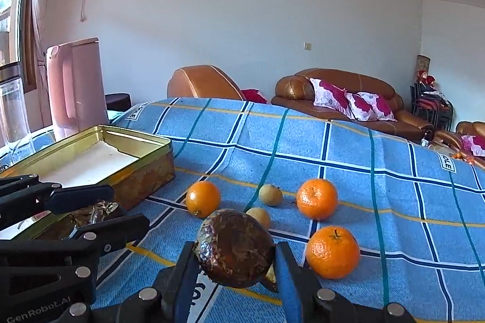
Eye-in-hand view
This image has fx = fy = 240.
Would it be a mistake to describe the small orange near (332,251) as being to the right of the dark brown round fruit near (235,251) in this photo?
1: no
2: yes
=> 1: no
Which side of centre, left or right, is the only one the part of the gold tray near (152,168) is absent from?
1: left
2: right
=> 2: right
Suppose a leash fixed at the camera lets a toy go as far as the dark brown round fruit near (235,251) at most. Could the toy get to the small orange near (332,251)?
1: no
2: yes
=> 1: no
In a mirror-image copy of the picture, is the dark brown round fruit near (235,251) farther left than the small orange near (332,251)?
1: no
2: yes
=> 1: no
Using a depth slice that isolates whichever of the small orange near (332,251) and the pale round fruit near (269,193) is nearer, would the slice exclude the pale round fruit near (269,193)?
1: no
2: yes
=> 2: yes
